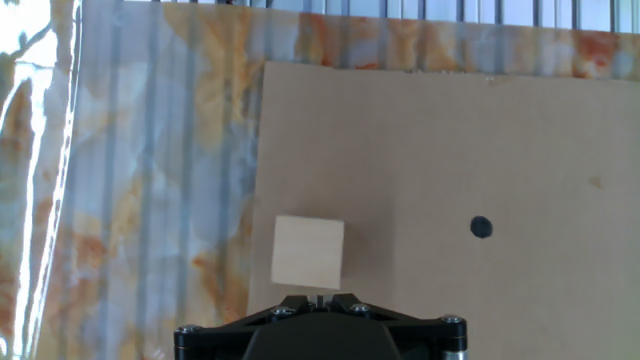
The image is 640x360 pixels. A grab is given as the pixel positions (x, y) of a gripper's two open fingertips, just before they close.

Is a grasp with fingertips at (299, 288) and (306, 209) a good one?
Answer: Yes

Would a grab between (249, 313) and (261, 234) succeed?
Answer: No

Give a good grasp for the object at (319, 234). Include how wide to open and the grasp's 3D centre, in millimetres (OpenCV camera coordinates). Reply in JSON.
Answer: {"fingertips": [[266, 243], [353, 253]], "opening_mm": 83, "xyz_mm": [-13, 59, 426]}

